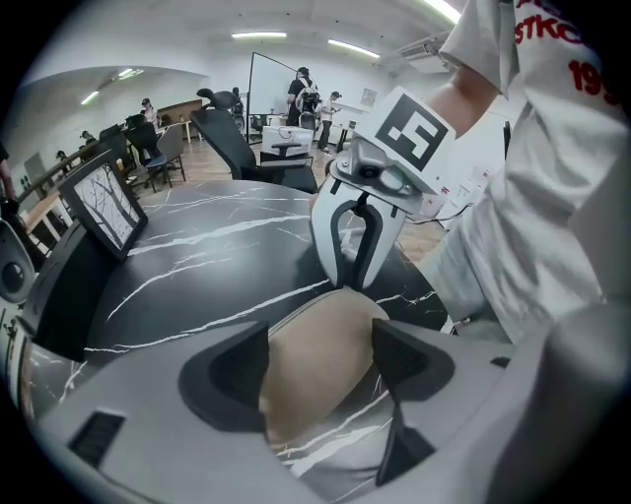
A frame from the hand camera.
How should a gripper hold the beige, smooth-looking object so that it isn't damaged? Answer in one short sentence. Hold it gently but firmly by its sides, without squeezing too hard.
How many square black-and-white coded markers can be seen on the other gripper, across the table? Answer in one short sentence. There is one coded marker on it.
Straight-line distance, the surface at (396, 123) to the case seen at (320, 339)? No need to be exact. Roughly 7 inches.
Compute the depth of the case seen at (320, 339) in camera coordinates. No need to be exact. Roughly 4 inches.
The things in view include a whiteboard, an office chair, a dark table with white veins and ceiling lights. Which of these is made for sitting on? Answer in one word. Chair
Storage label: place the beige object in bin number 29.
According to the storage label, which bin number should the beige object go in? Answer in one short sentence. It should go in bin number 29.
